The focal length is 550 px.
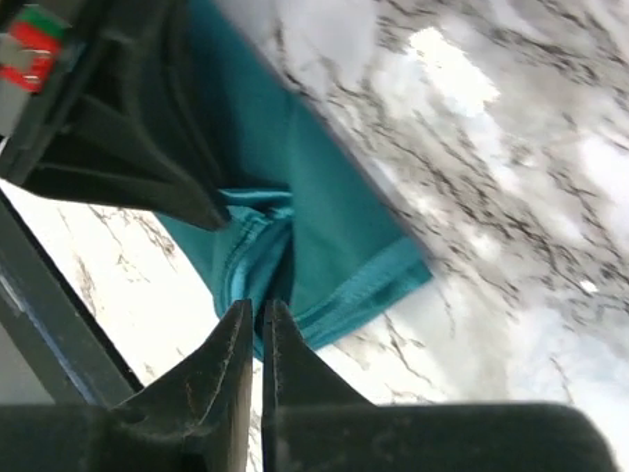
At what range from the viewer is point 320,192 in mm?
191

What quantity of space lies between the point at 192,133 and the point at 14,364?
1.306ft

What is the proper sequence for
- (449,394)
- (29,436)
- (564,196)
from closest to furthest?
1. (29,436)
2. (564,196)
3. (449,394)

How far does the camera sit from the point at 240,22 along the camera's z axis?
0.201 meters

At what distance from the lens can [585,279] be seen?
0.533ft

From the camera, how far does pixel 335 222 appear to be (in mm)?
189

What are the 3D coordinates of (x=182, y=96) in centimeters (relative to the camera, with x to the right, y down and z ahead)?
(-4.2, -4.4, 16.9)

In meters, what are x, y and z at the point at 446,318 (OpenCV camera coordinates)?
(0.046, 0.029, 0.195)

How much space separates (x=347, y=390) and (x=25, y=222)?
0.346m

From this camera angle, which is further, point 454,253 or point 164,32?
point 454,253

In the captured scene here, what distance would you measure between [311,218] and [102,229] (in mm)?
168

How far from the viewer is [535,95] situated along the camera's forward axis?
6.02 inches

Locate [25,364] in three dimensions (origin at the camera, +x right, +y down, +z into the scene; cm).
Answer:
(-25.0, 11.1, 45.4)

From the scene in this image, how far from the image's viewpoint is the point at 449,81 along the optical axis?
0.165 m

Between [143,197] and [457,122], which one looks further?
[143,197]

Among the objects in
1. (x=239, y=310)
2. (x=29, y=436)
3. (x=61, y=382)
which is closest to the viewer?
(x=29, y=436)

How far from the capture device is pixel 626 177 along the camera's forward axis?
14.7 cm

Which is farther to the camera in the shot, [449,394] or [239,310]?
[449,394]

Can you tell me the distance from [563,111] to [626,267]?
0.153 feet

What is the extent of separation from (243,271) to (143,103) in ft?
0.285

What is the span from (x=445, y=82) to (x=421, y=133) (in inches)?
0.69

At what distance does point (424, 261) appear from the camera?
191mm

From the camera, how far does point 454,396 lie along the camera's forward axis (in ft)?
0.670
